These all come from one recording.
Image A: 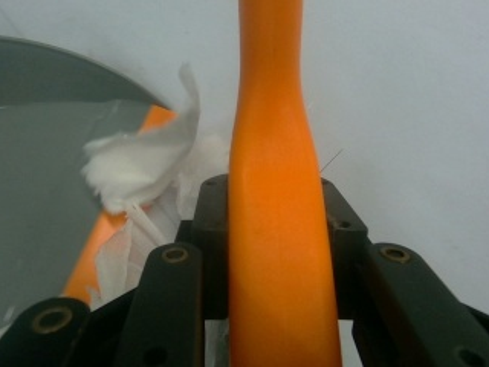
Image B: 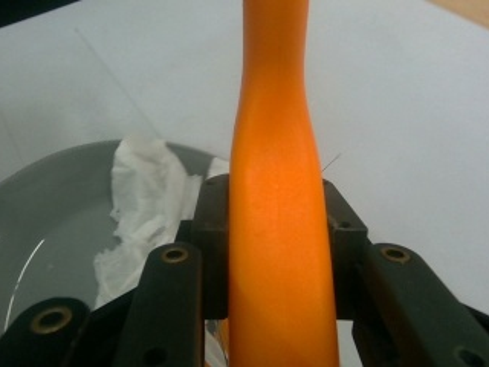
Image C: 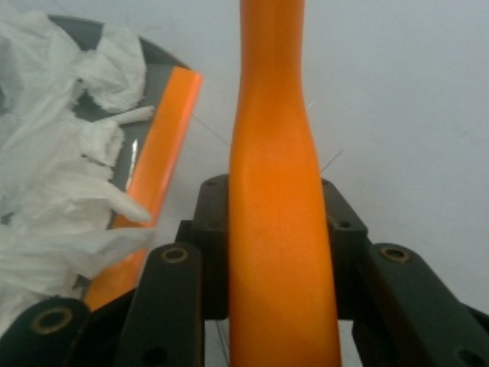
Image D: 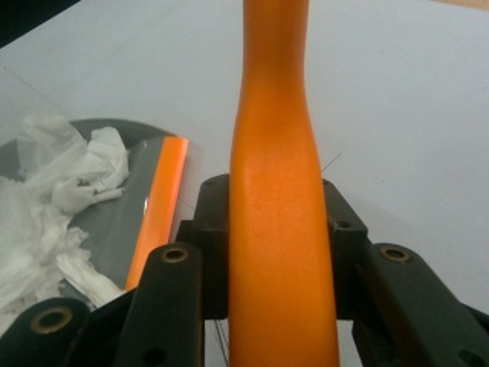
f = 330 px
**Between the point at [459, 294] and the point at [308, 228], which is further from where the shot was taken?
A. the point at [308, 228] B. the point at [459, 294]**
B

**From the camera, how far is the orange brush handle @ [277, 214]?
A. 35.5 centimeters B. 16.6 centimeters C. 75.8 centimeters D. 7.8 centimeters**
D

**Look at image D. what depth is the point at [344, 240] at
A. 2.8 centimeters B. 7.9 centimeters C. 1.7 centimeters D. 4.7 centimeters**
B

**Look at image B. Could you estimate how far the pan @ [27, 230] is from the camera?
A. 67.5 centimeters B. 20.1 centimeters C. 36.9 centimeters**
B

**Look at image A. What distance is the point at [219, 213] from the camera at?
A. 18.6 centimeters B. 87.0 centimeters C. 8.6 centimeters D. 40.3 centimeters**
C

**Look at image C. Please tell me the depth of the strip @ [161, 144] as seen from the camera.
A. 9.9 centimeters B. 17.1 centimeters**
B

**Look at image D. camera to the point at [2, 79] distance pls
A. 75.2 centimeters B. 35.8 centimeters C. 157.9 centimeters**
B

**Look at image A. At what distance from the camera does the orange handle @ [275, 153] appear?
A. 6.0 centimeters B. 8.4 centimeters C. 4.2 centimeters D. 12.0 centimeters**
B

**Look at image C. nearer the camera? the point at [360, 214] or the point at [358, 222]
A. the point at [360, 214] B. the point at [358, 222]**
B

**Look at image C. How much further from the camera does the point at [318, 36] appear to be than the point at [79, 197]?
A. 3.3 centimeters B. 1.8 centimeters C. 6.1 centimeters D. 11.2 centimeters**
C

